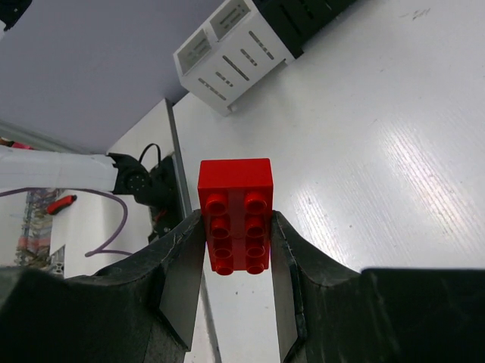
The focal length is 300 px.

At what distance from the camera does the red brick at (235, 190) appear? approx. 12.4cm
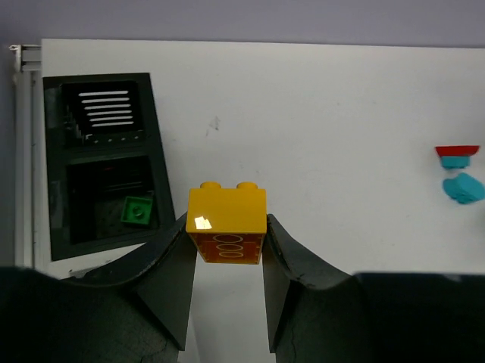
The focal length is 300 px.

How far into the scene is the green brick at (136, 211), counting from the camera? approx. 36.5cm
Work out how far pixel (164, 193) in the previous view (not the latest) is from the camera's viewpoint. approx. 63.6cm
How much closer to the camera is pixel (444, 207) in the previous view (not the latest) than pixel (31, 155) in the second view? 5.5cm
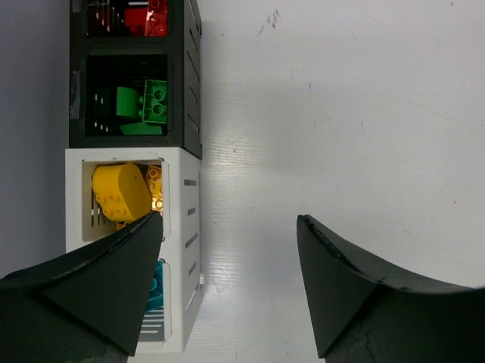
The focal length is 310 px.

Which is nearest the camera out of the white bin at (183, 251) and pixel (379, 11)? the white bin at (183, 251)
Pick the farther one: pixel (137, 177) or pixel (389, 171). pixel (389, 171)
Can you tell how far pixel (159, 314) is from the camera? approx. 30.6cm
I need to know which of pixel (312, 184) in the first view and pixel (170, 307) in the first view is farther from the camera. pixel (312, 184) in the first view
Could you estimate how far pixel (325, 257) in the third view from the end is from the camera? approx. 8.7cm
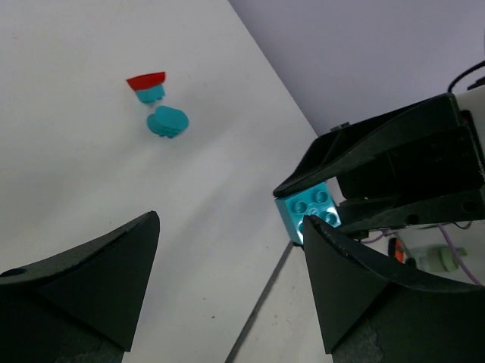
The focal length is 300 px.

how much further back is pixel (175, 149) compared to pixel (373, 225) approx. 31.4cm
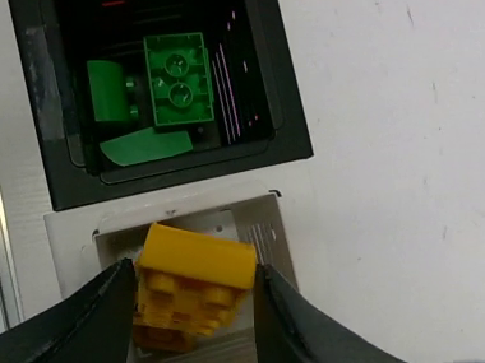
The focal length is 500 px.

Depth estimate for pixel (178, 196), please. approx. 19.5cm
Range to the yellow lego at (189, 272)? approx. 14.5cm
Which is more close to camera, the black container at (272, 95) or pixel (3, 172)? the black container at (272, 95)
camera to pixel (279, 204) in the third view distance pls approx. 40.8cm
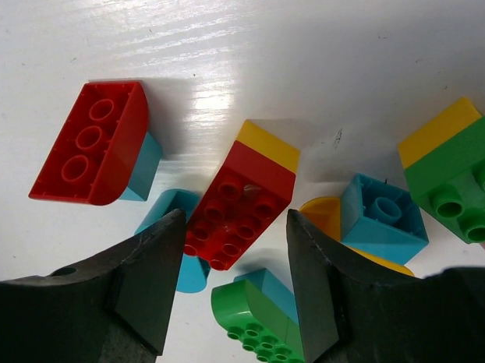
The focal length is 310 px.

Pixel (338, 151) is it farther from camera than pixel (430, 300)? yes
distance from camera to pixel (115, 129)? approx. 14.3cm
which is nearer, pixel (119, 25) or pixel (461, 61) pixel (461, 61)
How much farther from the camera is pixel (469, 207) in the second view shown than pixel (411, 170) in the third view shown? 13.4cm
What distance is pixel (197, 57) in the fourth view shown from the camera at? approx. 61.8cm
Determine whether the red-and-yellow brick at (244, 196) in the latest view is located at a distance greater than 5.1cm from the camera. yes
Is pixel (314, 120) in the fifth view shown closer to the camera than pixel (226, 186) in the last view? no
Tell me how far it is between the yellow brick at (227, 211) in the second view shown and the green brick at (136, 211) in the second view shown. approx. 27.9cm
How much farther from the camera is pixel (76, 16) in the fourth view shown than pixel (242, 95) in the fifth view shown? 22.2cm
